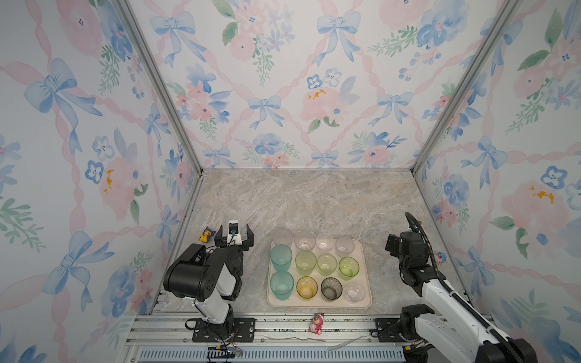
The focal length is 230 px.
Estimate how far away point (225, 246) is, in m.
0.81
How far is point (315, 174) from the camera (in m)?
1.23
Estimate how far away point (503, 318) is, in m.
0.74
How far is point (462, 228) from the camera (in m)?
0.93
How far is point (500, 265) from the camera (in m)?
0.74
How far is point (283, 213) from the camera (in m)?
1.07
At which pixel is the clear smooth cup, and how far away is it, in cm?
(303, 242), 96.1 cm
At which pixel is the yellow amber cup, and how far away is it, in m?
(307, 287), 0.840 m
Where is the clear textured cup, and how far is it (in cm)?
(282, 237), 94.8 cm
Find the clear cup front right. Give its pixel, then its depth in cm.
(360, 227), 102.1 cm
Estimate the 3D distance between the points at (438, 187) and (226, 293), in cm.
104.8
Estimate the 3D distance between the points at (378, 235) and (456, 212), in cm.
34.5
